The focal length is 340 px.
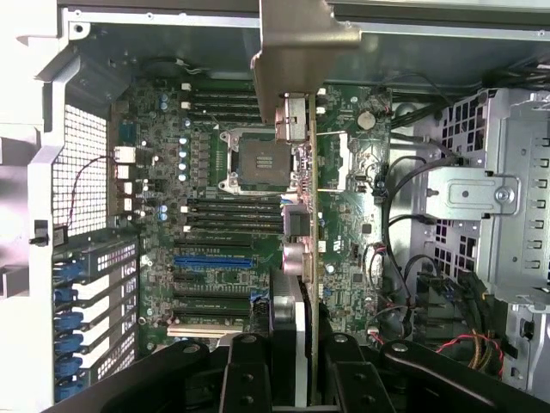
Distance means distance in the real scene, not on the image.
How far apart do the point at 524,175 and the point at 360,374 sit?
0.314 metres

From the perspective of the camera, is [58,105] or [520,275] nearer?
[58,105]

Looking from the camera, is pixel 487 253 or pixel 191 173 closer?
pixel 487 253

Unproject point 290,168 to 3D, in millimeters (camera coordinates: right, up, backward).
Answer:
(19, 48, -383)

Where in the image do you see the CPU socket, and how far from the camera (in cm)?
[258,159], 38.3 cm

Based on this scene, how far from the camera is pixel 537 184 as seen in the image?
308 mm

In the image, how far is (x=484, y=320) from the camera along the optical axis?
0.313m

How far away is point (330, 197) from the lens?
387 millimetres

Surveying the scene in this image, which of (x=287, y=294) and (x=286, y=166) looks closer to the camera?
(x=287, y=294)

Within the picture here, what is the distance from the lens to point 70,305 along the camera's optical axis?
0.282 metres

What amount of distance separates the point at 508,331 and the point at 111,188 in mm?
416

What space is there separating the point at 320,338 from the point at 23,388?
488 millimetres

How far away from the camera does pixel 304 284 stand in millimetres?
129

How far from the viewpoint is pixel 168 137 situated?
38.4 cm

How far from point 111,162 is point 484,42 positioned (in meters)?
0.351

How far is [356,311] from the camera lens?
397 millimetres

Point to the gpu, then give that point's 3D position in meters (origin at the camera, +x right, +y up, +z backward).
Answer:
[302, 258], at (0.011, -0.019, -0.131)

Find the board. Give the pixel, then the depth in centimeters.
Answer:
(214,224), 38.9 centimeters

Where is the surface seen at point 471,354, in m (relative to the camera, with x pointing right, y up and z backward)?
(0.188, -0.138, -0.319)

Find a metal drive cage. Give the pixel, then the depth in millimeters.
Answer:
(490, 198), 307 millimeters

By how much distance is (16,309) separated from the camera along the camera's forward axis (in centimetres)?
41.7
